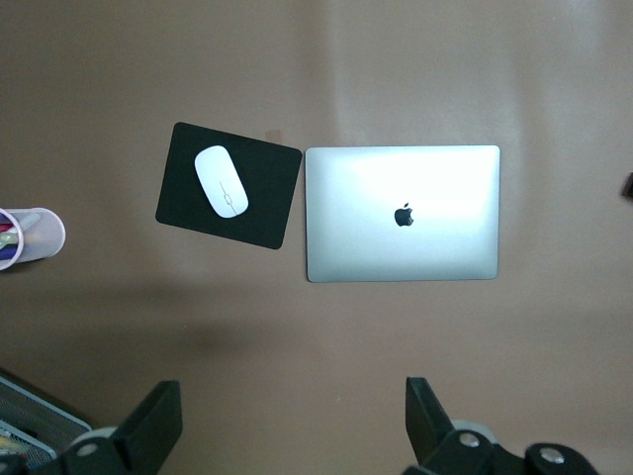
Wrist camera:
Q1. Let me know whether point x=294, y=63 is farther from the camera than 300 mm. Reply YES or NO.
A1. YES

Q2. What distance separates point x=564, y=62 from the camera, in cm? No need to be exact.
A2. 59 cm

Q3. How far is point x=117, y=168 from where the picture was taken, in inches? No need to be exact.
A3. 24 in

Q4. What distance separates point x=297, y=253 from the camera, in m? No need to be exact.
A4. 0.61 m

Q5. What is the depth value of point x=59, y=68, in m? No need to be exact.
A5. 0.59 m

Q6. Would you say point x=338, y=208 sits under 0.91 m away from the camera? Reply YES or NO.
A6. YES

